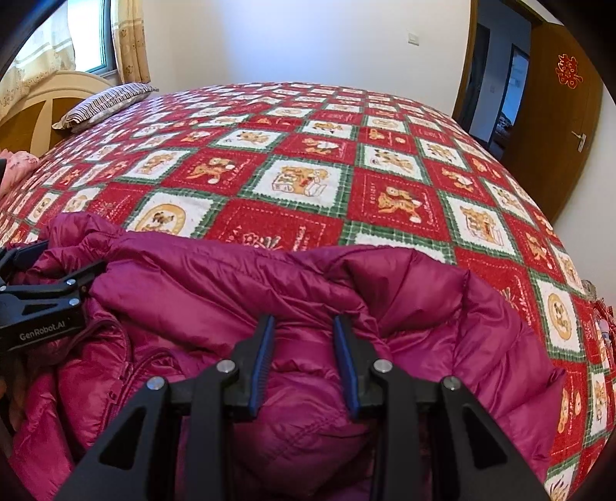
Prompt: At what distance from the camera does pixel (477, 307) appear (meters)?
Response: ~0.10 m

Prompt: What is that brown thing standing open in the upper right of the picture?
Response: It is a wooden door.

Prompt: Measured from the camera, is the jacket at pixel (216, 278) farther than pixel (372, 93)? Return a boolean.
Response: False

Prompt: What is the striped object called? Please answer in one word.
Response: Pillow

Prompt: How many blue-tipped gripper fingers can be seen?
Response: There are two blue-tipped gripper fingers.

